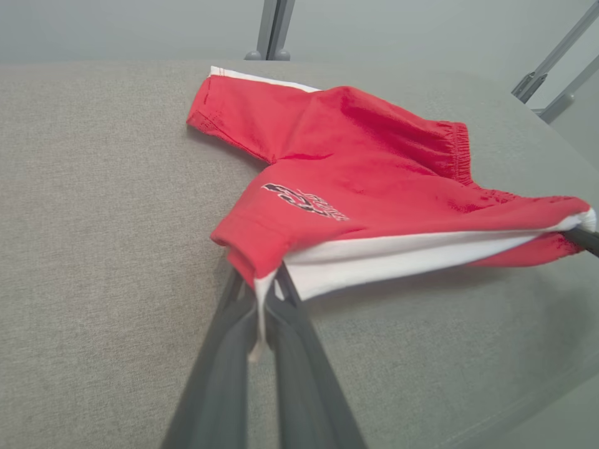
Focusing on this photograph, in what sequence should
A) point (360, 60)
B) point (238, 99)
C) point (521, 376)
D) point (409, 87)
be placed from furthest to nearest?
1. point (360, 60)
2. point (409, 87)
3. point (238, 99)
4. point (521, 376)

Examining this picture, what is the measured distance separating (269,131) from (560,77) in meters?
1.31

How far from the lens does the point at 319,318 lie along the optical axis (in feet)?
0.76

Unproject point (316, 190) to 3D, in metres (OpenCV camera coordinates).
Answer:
(0.014, -0.028, 0.263)

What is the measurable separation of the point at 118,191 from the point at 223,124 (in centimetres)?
11.8

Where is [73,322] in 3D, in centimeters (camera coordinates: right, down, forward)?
(-14.5, 6.3, 17.9)

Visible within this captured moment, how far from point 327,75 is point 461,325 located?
363 mm

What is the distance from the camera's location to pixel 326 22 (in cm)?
72.3

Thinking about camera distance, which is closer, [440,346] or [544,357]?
[440,346]

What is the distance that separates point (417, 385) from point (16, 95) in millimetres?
450

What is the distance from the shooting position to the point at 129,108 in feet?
0.99

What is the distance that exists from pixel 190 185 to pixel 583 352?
1.291 feet

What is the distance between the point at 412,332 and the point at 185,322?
17.7 cm

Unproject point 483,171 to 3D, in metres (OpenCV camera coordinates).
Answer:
(0.225, -0.064, 0.401)

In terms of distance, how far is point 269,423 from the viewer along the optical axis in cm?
18.4

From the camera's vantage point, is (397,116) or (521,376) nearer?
(521,376)

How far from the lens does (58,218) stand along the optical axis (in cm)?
21.1

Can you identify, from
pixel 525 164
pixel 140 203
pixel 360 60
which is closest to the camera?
pixel 140 203

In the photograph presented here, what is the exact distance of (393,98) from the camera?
45.6 cm

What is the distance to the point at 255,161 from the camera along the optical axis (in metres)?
0.30

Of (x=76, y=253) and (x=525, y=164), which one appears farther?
(x=525, y=164)

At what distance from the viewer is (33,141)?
0.800ft

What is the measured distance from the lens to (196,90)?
1.148ft
